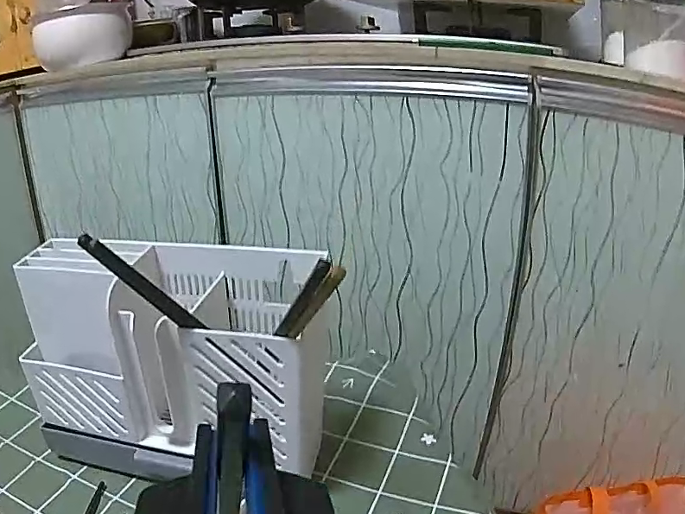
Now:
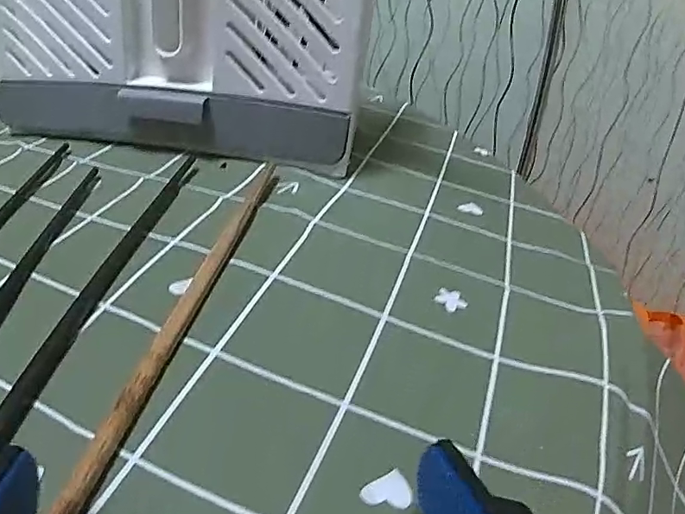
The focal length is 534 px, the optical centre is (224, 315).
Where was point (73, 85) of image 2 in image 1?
[101, 439]
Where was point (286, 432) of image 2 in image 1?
out of view
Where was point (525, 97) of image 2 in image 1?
[500, 308]
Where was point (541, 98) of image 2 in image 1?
[514, 309]
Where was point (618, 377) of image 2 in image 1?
out of view
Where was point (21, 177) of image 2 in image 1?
out of view
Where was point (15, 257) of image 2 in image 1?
out of view
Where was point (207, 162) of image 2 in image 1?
hidden
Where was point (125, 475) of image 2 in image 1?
out of view
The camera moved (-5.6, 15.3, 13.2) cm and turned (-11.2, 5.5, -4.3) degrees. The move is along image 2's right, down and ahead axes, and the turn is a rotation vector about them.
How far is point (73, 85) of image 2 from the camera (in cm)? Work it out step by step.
Same point in image 1: (101, 439)
Lens distortion: too large to triangulate
Estimated depth ≈ 30.1 cm
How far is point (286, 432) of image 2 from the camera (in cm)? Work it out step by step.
Same point in image 1: out of view, so can't triangulate
Estimated depth ≈ 16.3 cm
